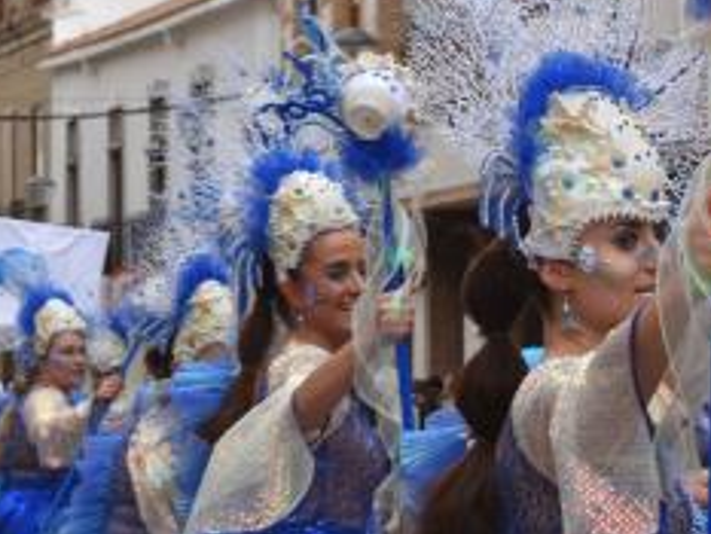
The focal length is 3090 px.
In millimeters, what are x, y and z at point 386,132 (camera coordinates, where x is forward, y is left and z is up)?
(7752, -77, 337)

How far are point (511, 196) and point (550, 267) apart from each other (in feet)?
0.86

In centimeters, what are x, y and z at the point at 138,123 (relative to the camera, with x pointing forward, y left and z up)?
(4809, 335, 222)

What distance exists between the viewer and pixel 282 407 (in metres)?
7.71

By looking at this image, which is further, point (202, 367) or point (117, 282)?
point (117, 282)

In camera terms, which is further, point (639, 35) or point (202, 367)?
point (202, 367)

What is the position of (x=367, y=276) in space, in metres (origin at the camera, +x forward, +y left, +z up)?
(7.52, -0.03, -0.02)

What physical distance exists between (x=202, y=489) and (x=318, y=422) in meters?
0.43

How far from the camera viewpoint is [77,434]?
11819 mm

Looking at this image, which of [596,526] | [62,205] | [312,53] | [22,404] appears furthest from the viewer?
[62,205]

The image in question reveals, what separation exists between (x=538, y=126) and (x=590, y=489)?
79cm

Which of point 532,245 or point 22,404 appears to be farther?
point 22,404

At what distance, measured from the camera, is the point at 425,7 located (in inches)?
271

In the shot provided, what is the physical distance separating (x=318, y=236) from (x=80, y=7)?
46.0 meters

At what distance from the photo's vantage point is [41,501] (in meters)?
12.1

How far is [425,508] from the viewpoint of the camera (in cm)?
616

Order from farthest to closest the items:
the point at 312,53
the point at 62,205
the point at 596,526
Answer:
the point at 62,205, the point at 312,53, the point at 596,526

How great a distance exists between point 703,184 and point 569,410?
0.61 m

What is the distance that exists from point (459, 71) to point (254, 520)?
1.69m

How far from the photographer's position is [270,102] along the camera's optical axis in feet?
27.5

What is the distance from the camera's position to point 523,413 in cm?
587

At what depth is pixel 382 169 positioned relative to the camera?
25.5 feet

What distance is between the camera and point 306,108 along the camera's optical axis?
796 cm
